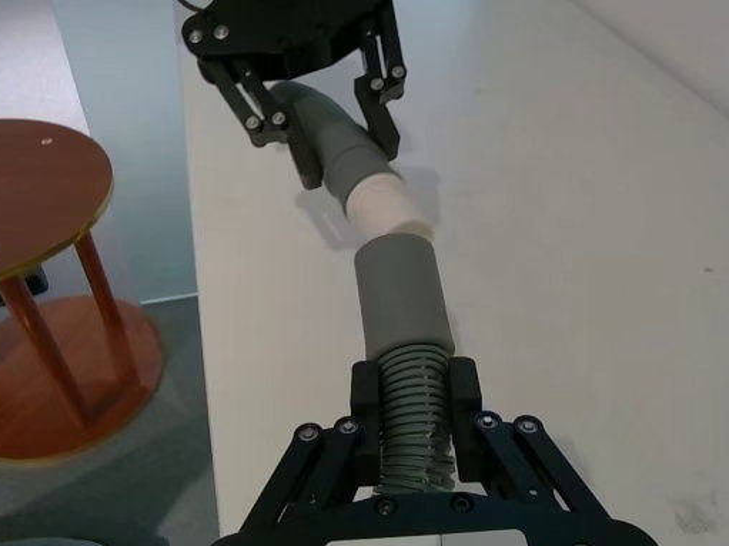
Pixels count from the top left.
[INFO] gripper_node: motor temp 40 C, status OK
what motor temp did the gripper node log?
It logged a motor temp of 40 C.

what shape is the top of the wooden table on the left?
The tabletop is round.

Let me know the depth of the spot @ column 404, row 312. Report lengths in meters.
roughly 0.172 meters

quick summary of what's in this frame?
Two black grippers hold grey tubular parts, one ribbed and one with a white end, nearly end to end above a pale surface, with a reddish-brown wooden table off to the left.

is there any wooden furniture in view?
Yes, on the left.

